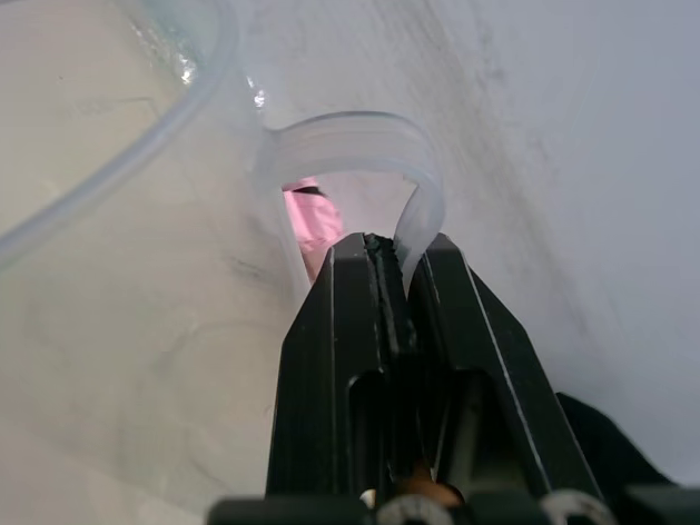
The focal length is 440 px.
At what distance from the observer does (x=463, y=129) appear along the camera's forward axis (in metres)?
0.569

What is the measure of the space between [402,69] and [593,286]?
430mm

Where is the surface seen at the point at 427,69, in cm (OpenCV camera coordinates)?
(9.7, -24.1, 54.2)

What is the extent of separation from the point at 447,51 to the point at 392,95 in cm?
8.4

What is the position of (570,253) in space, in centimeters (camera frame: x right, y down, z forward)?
(32.5, -1.4, 64.2)

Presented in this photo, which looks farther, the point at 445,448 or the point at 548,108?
the point at 548,108

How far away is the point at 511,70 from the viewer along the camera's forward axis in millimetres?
522

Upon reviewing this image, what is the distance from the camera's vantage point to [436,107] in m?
0.561

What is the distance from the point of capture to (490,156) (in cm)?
58.3

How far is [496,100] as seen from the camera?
1.795ft

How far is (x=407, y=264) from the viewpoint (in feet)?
0.240

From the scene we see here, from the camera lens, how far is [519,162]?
583 millimetres

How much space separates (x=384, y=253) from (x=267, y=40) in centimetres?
55.6

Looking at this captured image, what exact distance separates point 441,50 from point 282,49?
0.651ft

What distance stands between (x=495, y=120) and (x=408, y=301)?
55.4 centimetres

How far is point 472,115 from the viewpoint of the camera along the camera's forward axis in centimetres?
55.9

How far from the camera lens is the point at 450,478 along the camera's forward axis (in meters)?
0.066

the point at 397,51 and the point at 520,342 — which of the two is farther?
the point at 397,51

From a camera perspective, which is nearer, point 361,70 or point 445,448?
point 445,448

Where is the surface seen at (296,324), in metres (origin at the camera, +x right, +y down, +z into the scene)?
(-0.008, 0.009, 0.065)

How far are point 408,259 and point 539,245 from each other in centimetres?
63.1
